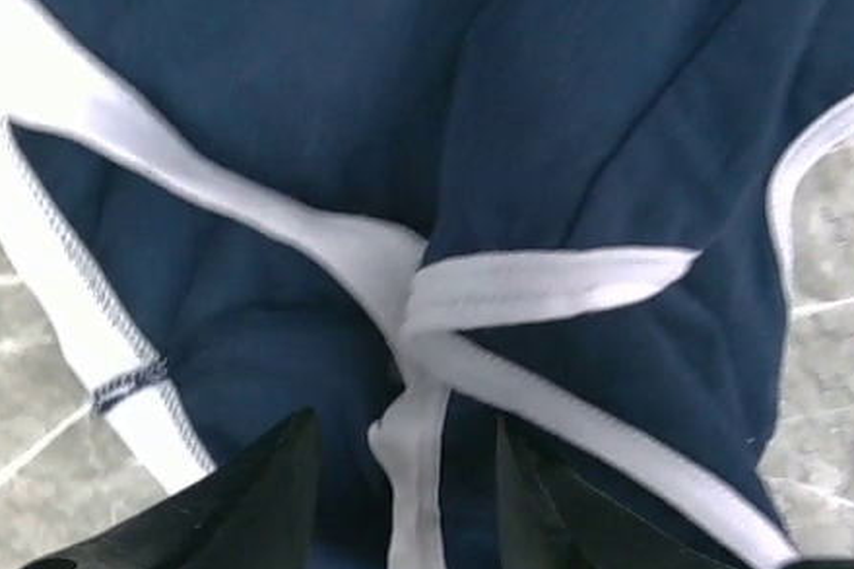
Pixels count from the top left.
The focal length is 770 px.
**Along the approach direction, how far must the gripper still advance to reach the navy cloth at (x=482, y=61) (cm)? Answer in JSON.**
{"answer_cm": 1.7}

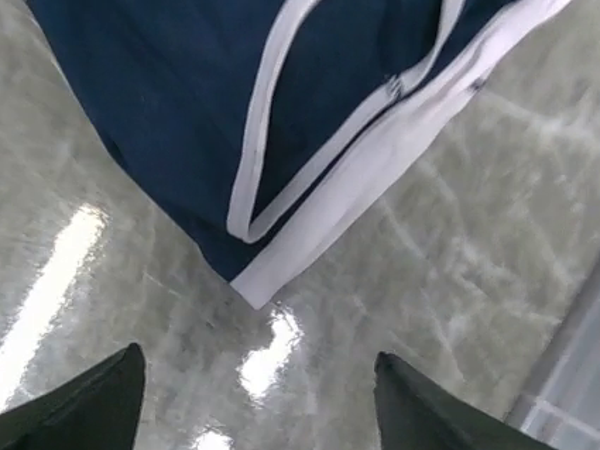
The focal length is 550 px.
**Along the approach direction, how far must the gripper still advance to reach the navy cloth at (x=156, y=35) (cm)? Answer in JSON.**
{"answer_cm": 12.3}

